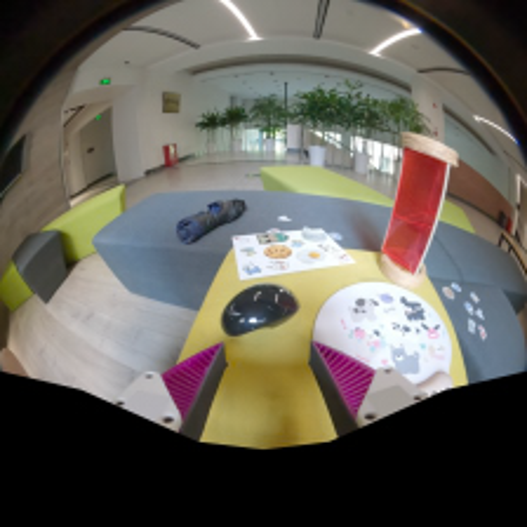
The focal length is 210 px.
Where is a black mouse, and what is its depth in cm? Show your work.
Pixel: (259, 307)
Edges: (223, 317), (293, 297)
Apparent size = √((293 − 223)² + (317 − 297)²) = 73 px
True size ≈ 9.3 cm
Distance from the camera = focal length × true size / apparent size = 210 × 9.3 / 73 = 26.8 cm
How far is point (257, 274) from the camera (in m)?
0.333
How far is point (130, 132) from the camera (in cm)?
296.0
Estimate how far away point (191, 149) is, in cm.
496.8
